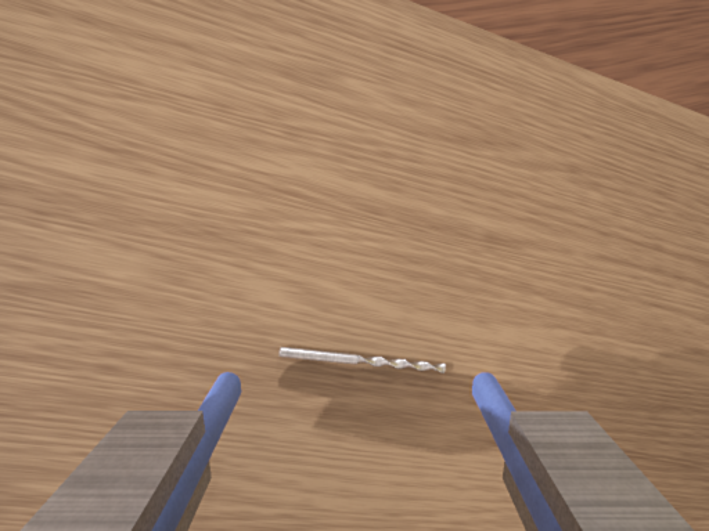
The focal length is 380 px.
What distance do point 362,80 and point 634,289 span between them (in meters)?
0.142

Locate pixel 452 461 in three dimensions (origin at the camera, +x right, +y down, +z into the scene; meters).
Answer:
(0.034, 0.068, 0.132)

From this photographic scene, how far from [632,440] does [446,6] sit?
0.628 feet

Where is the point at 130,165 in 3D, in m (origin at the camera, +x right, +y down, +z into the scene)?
(-0.070, -0.032, 0.120)

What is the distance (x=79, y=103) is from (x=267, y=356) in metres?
0.099

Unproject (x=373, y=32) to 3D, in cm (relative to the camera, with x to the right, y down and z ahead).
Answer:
(0.7, -9.1, 14.8)

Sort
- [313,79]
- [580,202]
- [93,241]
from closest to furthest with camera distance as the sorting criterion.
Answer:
[93,241] → [313,79] → [580,202]

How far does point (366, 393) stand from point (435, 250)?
0.057 meters

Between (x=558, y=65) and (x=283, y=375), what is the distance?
0.174 m

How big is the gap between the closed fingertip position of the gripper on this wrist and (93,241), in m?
0.089

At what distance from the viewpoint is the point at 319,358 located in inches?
4.83

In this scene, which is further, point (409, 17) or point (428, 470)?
point (409, 17)

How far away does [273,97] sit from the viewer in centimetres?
13.4

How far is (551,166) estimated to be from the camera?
16.0 cm

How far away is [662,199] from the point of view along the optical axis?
0.567 feet

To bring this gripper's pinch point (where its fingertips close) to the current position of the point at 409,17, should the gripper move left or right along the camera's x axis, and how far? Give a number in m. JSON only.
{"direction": "right", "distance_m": 0.021}

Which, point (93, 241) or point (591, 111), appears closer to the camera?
point (93, 241)

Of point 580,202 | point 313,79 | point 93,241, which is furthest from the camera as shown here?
point 580,202

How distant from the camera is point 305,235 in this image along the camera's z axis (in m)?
0.130

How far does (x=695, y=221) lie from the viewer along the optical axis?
176 mm

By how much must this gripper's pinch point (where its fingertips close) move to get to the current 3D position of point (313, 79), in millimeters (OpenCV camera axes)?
(-15, -102, 31)

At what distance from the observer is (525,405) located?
14.2 cm

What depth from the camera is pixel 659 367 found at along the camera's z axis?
159mm

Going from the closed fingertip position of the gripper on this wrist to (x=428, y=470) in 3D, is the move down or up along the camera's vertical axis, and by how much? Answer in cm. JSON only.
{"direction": "down", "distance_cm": 3.6}

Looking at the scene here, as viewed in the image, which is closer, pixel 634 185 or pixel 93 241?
pixel 93 241

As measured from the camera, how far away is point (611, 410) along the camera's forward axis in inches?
5.93

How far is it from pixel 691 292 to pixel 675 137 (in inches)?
2.89
